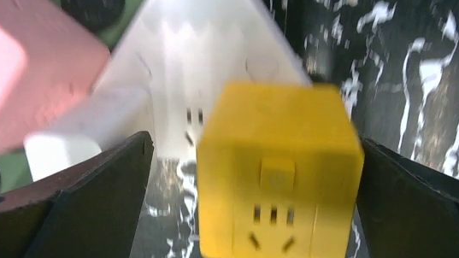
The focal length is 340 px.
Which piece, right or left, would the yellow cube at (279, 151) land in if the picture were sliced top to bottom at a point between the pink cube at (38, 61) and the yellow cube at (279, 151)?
Right.
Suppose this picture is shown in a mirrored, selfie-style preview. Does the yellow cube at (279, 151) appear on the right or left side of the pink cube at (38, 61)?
Left.
